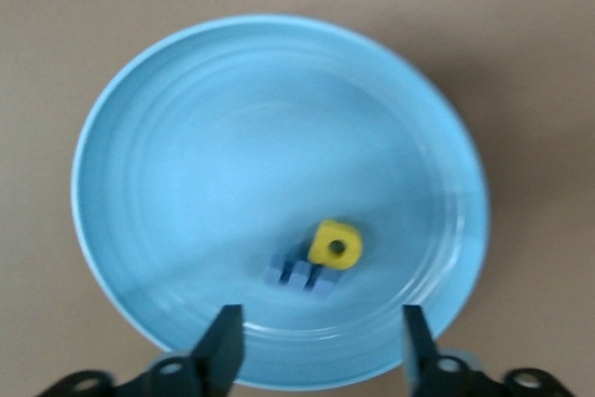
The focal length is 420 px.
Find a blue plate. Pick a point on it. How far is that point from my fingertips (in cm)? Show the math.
Where the fingertips would meet: at (322, 324), depth ≈ 16.4 cm
Blue plate: at (248, 129), depth ≈ 20.2 cm
Ahead = object depth - fingertip depth = 20.2 - 16.4 = 3.8 cm
Right of the fingertips ≈ -3.8 cm
Down from the fingertips ≈ -8.0 cm
Total distance = sqrt(ahead^2 + right^2 + down^2) = sqrt(3.8^2 + (-3.8)^2 + (-8.0)^2) = 9.6 cm
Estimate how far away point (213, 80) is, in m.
0.193
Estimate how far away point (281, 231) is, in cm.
21.9
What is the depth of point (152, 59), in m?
0.176
